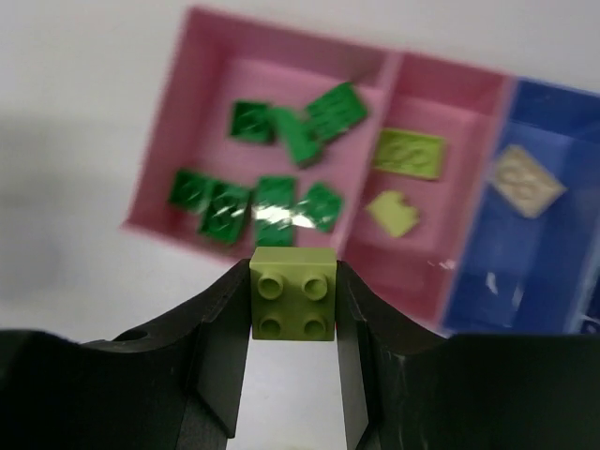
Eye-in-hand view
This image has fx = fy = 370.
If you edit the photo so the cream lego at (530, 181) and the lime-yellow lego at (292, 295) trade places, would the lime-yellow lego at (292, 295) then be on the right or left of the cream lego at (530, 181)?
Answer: right
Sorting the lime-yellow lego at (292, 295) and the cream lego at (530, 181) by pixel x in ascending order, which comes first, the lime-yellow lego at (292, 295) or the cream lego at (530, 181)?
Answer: the lime-yellow lego
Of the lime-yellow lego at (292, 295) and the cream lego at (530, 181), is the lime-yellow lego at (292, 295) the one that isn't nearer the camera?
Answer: no
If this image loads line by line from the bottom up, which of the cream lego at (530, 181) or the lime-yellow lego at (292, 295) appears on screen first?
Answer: the lime-yellow lego
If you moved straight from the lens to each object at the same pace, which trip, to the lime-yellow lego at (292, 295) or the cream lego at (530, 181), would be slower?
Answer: the cream lego
